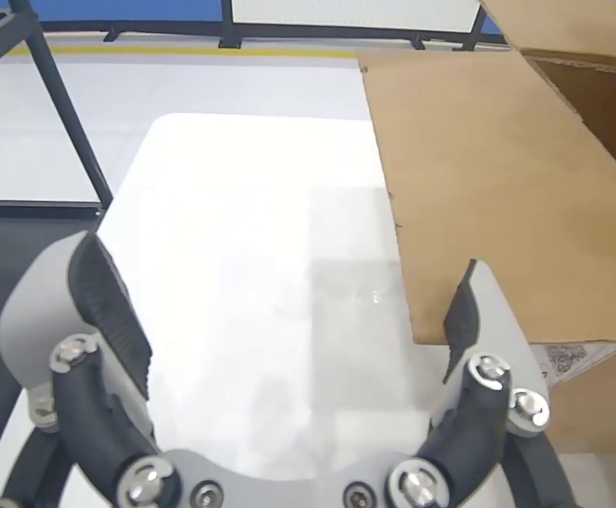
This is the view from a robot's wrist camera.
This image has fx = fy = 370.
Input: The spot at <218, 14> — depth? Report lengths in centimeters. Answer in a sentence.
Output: In this image, the depth of the spot at <218, 14> is roughly 207.9 centimeters.
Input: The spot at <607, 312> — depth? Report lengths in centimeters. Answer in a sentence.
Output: In this image, the depth of the spot at <607, 312> is roughly 12.4 centimeters.
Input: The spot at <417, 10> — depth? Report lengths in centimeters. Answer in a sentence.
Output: In this image, the depth of the spot at <417, 10> is roughly 217.4 centimeters.
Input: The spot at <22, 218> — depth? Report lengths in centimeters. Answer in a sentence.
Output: In this image, the depth of the spot at <22, 218> is roughly 65.1 centimeters.
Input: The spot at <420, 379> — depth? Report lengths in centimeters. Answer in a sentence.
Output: In this image, the depth of the spot at <420, 379> is roughly 27.2 centimeters.
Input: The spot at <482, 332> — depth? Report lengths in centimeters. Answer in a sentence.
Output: In this image, the depth of the spot at <482, 332> is roughly 9.4 centimeters.
